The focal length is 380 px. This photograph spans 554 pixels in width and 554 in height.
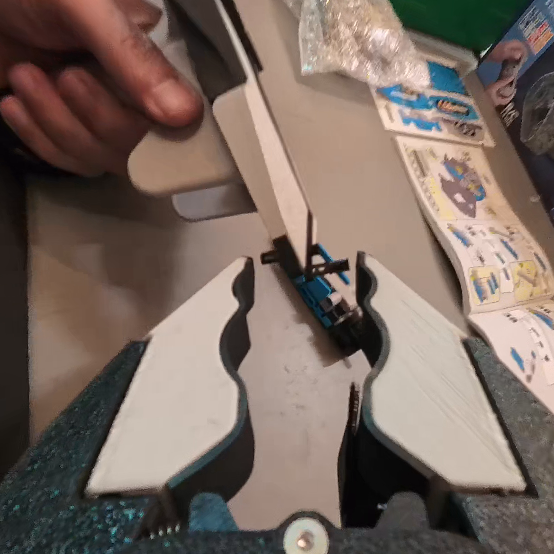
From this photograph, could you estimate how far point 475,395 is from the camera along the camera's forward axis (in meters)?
0.07

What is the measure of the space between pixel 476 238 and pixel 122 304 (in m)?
0.29

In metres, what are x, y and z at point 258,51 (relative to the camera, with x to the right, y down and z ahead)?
(-0.012, -0.190, 0.340)

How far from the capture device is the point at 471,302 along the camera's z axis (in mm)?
296

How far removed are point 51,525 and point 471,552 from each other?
6.0cm

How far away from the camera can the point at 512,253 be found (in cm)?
33.6

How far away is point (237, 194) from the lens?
0.575 ft

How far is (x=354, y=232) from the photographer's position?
294 mm

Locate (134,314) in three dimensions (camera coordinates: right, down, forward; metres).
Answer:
(-0.073, 0.021, 0.208)

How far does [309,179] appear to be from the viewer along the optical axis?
299 mm

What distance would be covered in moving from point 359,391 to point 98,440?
0.632 feet

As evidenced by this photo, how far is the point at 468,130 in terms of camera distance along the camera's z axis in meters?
0.43

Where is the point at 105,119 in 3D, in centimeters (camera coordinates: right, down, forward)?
(-7.0, -6.5, 17.2)

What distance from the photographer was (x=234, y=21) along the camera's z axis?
0.546 feet

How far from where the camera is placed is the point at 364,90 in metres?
0.38
